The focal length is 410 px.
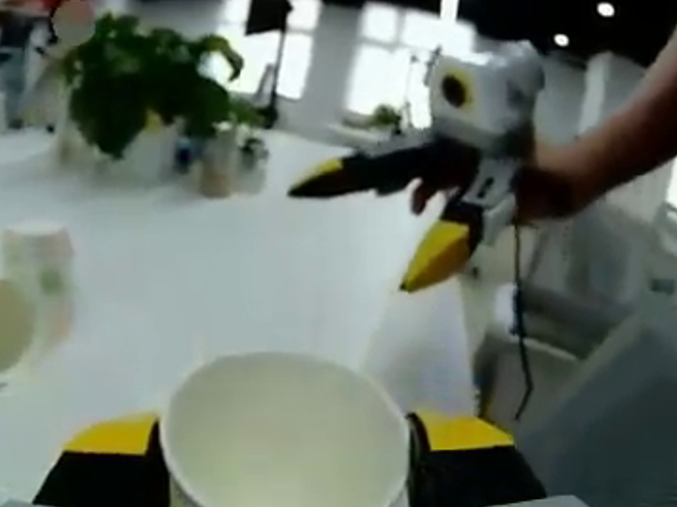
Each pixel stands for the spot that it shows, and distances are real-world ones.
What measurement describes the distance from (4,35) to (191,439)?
498.4 cm

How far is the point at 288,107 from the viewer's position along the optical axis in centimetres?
517.8

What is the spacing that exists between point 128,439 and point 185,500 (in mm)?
21

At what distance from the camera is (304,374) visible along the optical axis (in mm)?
132

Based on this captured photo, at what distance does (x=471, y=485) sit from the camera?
0.236 ft

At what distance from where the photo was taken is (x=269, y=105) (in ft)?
7.12

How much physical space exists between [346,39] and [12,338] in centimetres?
546.1

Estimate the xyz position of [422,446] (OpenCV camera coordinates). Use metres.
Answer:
(0.022, 0.048, 0.092)

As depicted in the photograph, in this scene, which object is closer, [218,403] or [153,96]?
[218,403]

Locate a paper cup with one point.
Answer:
[283,479]

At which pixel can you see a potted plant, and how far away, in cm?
[142,86], 52.9 cm

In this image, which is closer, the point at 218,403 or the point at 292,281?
the point at 218,403

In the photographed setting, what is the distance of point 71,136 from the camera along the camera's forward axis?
2.045 ft

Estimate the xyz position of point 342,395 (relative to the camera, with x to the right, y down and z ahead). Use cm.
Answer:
(0.2, 4.6, 12.7)

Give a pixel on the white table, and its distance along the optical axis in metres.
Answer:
(205, 296), 0.360 metres

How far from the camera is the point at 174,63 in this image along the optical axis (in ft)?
1.78

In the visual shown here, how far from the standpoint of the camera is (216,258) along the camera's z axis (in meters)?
0.44

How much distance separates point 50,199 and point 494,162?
1.869ft

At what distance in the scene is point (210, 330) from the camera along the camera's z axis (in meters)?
0.31

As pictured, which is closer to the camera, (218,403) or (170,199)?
(218,403)
